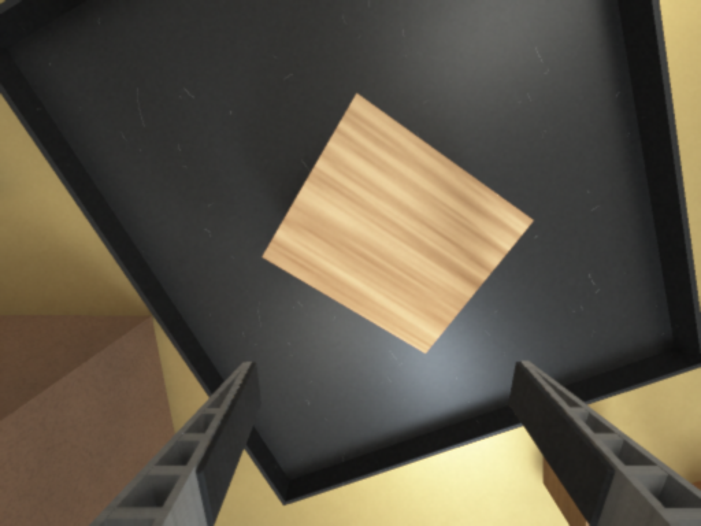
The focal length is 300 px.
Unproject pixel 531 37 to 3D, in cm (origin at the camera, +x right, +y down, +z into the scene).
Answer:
(7.6, -9.4, 12.5)

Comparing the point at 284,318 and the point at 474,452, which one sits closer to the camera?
the point at 284,318

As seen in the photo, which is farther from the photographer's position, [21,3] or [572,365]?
[572,365]

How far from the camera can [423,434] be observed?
18.3cm

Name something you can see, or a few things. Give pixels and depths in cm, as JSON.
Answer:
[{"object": "block", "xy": [393, 228], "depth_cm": 9.8}, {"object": "tray", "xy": [249, 123], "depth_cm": 13.5}]

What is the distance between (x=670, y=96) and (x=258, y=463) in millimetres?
262

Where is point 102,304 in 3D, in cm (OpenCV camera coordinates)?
(-13.6, 2.3, 16.3)

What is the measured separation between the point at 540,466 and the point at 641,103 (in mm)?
211

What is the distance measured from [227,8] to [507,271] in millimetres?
173

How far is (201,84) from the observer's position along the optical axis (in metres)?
0.13

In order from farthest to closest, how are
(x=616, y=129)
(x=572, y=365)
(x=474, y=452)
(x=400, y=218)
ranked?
(x=474, y=452) > (x=572, y=365) > (x=616, y=129) > (x=400, y=218)

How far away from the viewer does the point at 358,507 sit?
0.670 feet

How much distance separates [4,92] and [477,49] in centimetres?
19.3

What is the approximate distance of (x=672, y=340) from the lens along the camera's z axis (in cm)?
16.4

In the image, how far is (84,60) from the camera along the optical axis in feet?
0.42

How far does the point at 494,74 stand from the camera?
129 millimetres

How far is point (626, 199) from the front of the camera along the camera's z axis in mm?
144

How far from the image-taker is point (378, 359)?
16.8 centimetres
